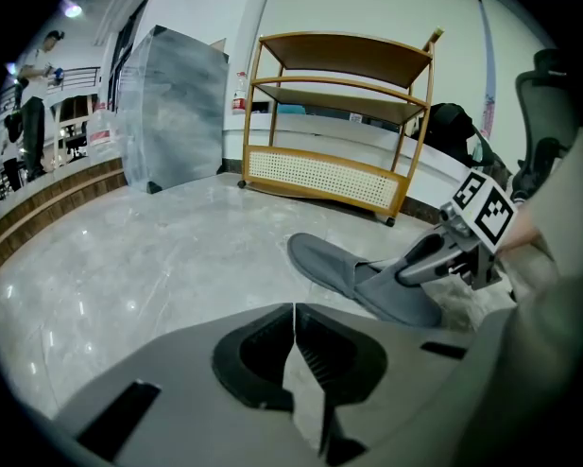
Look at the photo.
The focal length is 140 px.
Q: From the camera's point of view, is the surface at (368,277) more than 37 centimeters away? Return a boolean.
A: false
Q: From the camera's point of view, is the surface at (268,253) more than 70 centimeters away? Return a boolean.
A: false
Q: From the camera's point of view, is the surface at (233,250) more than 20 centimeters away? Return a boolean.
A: true
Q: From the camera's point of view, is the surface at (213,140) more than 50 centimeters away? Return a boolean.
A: true
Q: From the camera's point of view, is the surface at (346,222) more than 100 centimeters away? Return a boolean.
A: false
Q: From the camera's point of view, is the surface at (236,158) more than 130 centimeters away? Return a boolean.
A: false
